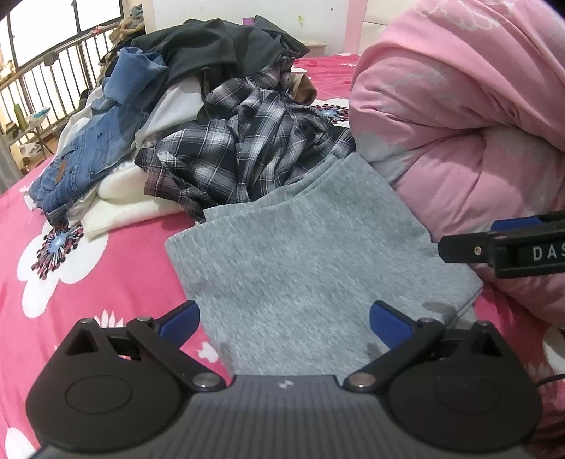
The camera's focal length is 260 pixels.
1. Distance between point column 476, row 103 and the pink quilt at column 459, row 134 please
A) 7.5cm
B) 11.2cm
C) 5.0cm
C
2. Does the bed at column 106, row 268 lie farther from the camera than the pink quilt at column 459, row 134?
A) No
B) Yes
B
3. I want to know how far point column 476, row 103 is from the camera.
A) 23.5cm
B) 16.0cm
C) 10.9cm
D) 7.4cm
B
4. Please determine whether point column 392, row 45 is closer to the camera than point column 273, row 158.
A) No
B) Yes
B
5. how far away is the plaid shirt at column 240, row 155 from the camera in this shot
A) 45.2cm
B) 31.7cm
B
6. Work out how far point column 335, row 248 is from the camera's viewpoint.
A) 23.4cm
B) 15.2cm
A
7. What is the distance between the camera and point column 91, row 285?
A) 25.2cm
B) 2.4cm
C) 11.6cm
D) 5.3cm
A
